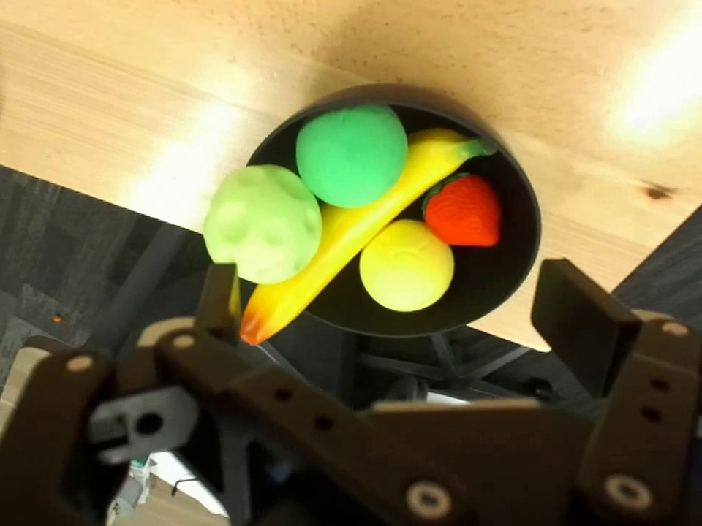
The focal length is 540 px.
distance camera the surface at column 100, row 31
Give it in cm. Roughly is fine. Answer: Roughly 33 cm.
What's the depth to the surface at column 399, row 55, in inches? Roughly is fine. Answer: Looks like 12 in.
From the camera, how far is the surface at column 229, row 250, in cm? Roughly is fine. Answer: The depth is 27 cm.
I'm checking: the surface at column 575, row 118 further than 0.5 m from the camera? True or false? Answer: False
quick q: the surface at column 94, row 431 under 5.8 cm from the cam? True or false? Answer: False
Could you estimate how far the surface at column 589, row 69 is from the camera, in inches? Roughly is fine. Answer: I'd estimate 12 in.
